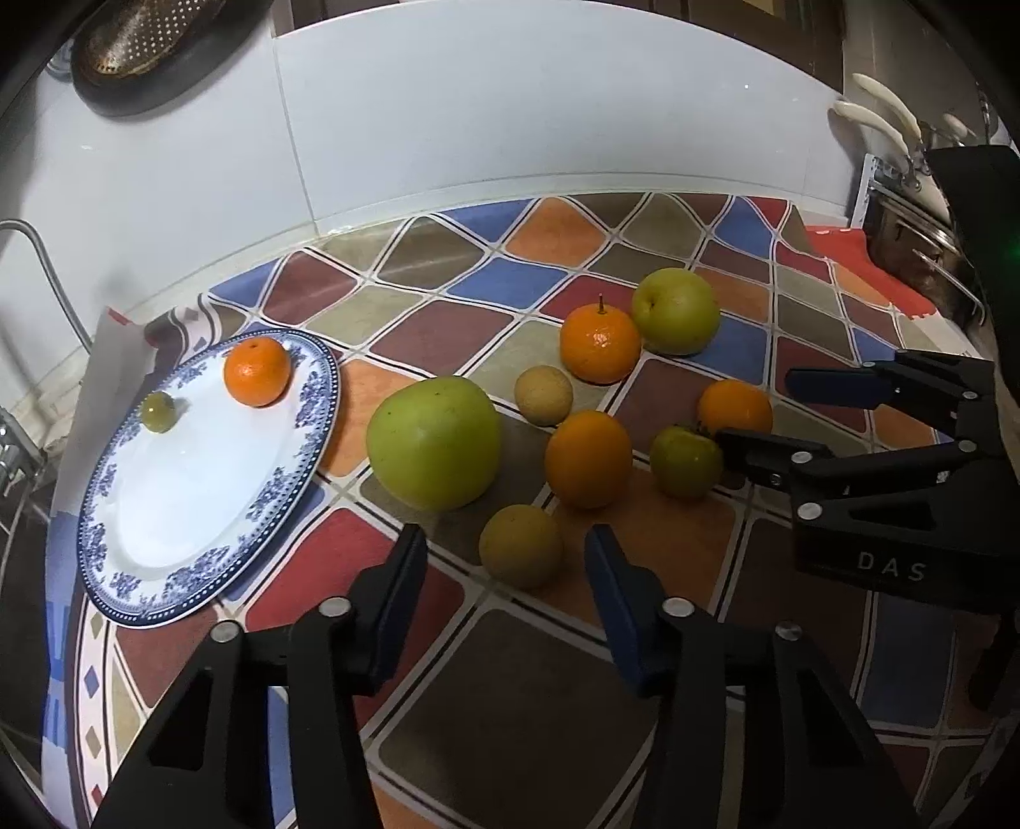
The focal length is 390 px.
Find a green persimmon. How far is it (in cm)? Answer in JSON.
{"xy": [684, 460], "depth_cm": 13.2}
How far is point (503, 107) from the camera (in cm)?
24.6
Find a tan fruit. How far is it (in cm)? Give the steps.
Location: (543, 395)
Edges: (544, 365), (544, 427)
Size in pixels = 427 - 365 = 62 px
True size ~ 2.7 cm
Distance = focal length * true size / size in pixels = 390 * 2.7 / 62 = 17.0 cm
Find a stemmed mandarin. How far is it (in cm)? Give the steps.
Location: (598, 342)
Edges: (564, 321), (634, 367)
Size in pixels = sqrt((634 - 564)**2 + (367 - 321)**2) = 84 px
True size ~ 4.0 cm
Distance = focal length * true size / size in pixels = 390 * 4.0 / 84 = 18.6 cm
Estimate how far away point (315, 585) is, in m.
0.13
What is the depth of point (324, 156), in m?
0.24
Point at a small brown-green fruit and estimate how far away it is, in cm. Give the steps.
Location: (520, 546)
Edges: (482, 530), (563, 561)
Size in pixels = sqrt((563 - 482)**2 + (561 - 530)**2) = 87 px
True size ~ 2.8 cm
Distance = focal length * true size / size in pixels = 390 * 2.8 / 87 = 12.6 cm
